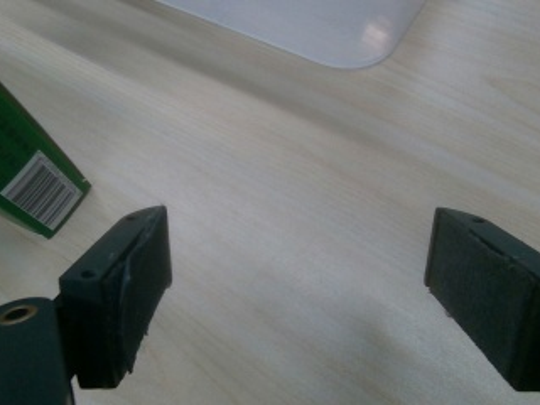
From where the picture was taken, the surface at (26,264) is about 145 mm away.
The scene depth at the surface at (277,122) is 174 mm.
Going straight from the surface at (26,264) to the surface at (260,56) covers 147 mm.
From the viewpoint of this photo, the surface at (373,230) is 149 mm away.
